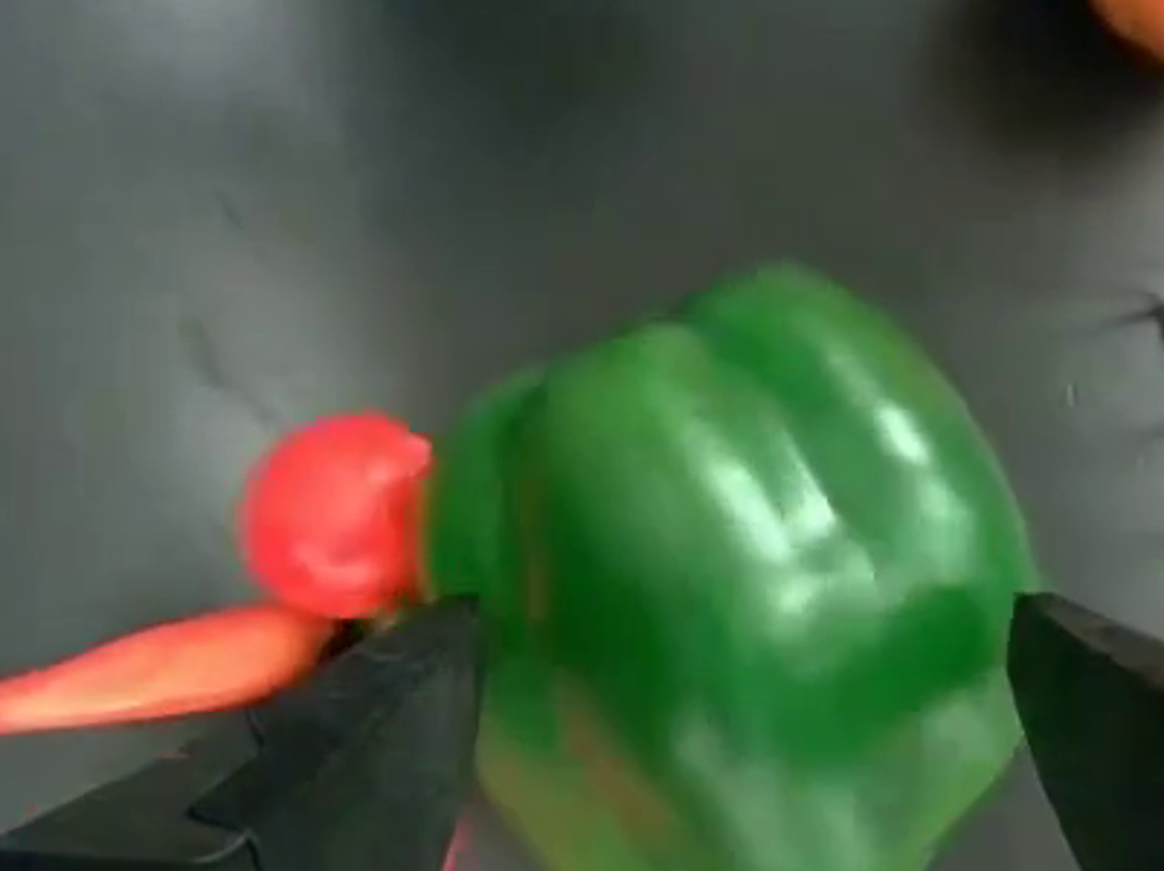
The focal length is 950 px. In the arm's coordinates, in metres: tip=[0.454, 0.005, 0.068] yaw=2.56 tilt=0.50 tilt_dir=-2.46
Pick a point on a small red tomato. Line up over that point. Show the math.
Small red tomato: pixel (335, 486)
Where the gripper would land: (774, 645)
Error right in the picture ≈ -0.057 m
Error up in the picture ≈ 0.021 m
Picture right, in the arm's axes = (cos(yaw), sin(yaw)) = (cos(2.56), sin(2.56)) = (-0.836, 0.549)
Picture up, in the arm's axes = (-sin(yaw), cos(yaw)) = (-0.549, -0.836)
Move = error right × picture right + error up × picture up = -0.057 × (-0.836, 0.549) + 0.021 × (-0.549, -0.836) = (0.036, -0.049) m
Target = tip + move = (0.454, 0.005) + (0.036, -0.049) = (0.490, -0.044) m
Distance to move = √(0.036² + (-0.049)²) = 0.061 m
Lined up to begin with (within 0.02 m)? 0.061 ≥ 0.02, so no
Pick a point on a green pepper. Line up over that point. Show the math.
Green pepper: pixel (730, 529)
Where the gripper would land: (774, 645)
Error right in the picture ≈ -0.007 m
Error up in the picture ≈ 0.013 m
Picture right, in the arm's axes = (cos(yaw), sin(yaw)) = (cos(2.56), sin(2.56)) = (-0.836, 0.549)
Picture up, in the arm's axes = (-sin(yaw), cos(yaw)) = (-0.549, -0.836)
Move = error right × picture right + error up × picture up = -0.007 × (-0.836, 0.549) + 0.013 × (-0.549, -0.836) = (-0.001, -0.015) m
Target = tip + move = (0.454, 0.005) + (-0.001, -0.015) = (0.453, -0.010) m
Distance to move = √((-0.001)² + (-0.015)²) = 0.015 m
Lined up to begin with (within 0.02 m)? 0.015 < 0.02, so yes
